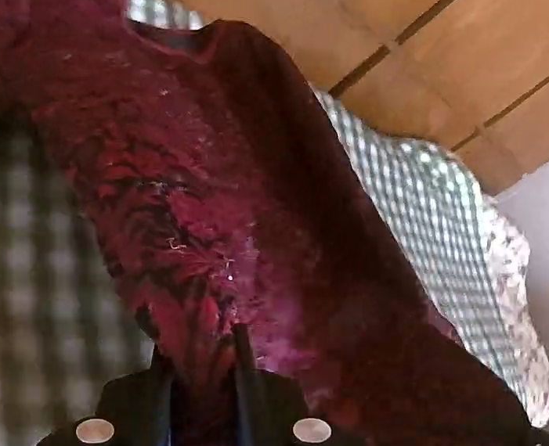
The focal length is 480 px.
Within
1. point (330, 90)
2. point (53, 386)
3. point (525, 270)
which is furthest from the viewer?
point (525, 270)

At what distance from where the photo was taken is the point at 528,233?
1.214 meters

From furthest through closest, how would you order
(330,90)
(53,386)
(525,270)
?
(525,270)
(330,90)
(53,386)

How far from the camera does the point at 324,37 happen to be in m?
0.645

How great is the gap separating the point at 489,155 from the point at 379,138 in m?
0.448

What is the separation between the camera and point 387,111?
2.714 feet

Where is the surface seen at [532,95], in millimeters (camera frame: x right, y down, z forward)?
(548, -262, 890)

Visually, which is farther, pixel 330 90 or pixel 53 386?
pixel 330 90

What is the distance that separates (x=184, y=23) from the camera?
510 millimetres

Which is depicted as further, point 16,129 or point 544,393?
point 544,393

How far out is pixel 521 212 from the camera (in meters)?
1.231

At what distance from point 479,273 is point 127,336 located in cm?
76.7

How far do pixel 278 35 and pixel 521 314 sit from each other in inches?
32.46

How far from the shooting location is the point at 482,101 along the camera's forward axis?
868mm

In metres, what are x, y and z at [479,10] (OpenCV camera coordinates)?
(0.330, -0.325, 0.656)

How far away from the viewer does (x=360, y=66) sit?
0.712m

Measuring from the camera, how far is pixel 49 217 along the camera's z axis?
11.26 inches

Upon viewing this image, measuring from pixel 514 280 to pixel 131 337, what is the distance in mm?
1026

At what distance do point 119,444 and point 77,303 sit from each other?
0.213m

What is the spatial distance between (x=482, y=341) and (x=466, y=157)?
0.460m

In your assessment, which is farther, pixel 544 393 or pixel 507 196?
pixel 507 196

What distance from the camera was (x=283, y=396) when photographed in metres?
0.103

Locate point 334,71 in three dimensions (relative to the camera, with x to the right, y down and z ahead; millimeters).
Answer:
(94, -228, 709)
